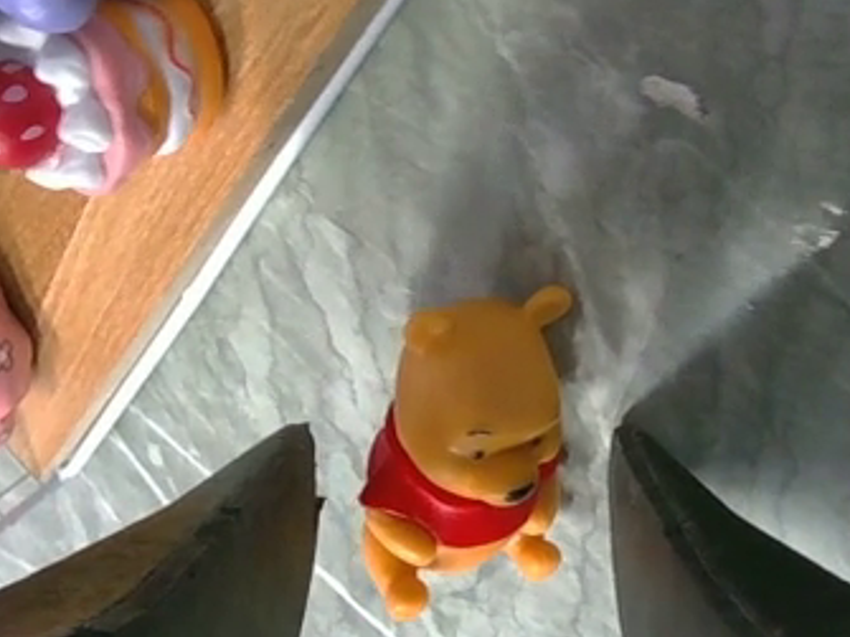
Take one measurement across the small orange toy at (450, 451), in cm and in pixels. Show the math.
True span ≈ 2.7 cm
Endpoints: (373, 448), (561, 456)
Span in pixels = √((561 − 373)² + (456 − 448)²) = 188 px
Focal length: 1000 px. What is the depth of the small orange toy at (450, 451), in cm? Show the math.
Depth = focal length × true span / span in pixels = 1000 × 2.7 / 188 = 14.4 cm
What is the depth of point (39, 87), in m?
0.115
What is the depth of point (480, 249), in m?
0.144
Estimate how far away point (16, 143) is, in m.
0.116
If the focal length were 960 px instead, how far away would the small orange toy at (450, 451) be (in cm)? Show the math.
Depth = focal length × true span / span in pixels = 960 × 2.7 / 188 = 13.8 cm
